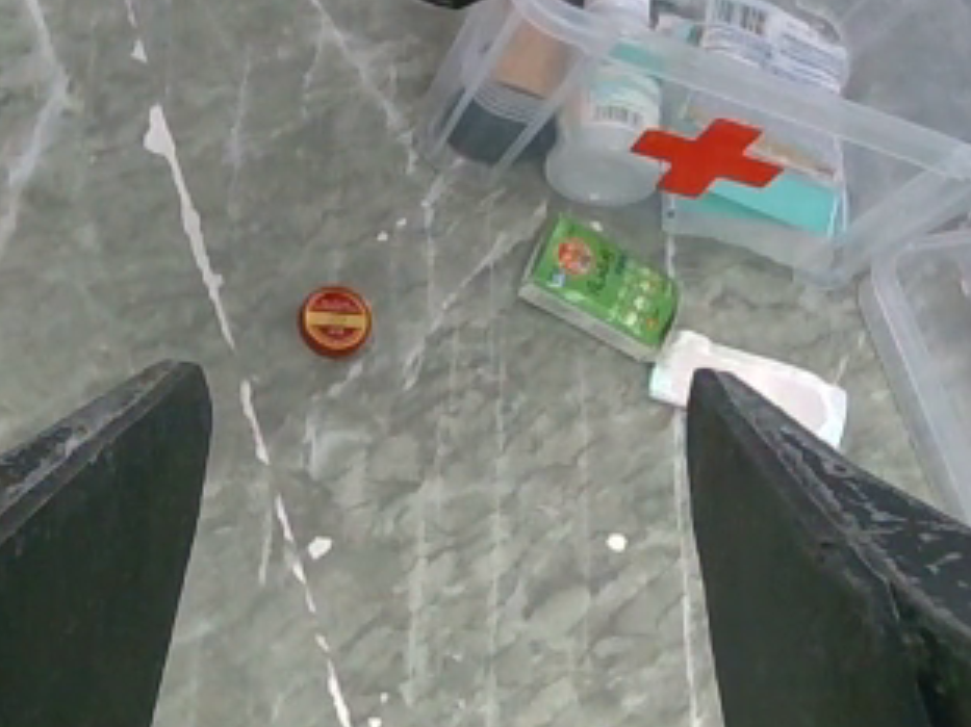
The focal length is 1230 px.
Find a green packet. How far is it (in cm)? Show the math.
Location: (582, 276)
Edges: (534, 250), (671, 324)
Size in pixels = √((671 − 534)² + (324 − 250)²) = 156 px
True size ≈ 6.1 cm
Distance = focal length × true size ÷ size in pixels = 1230 × 6.1 ÷ 156 = 48.1 cm
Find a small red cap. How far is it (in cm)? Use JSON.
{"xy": [332, 319], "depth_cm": 44.6}
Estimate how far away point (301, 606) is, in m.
0.41
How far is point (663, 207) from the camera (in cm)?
51.4
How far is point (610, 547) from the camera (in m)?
0.45
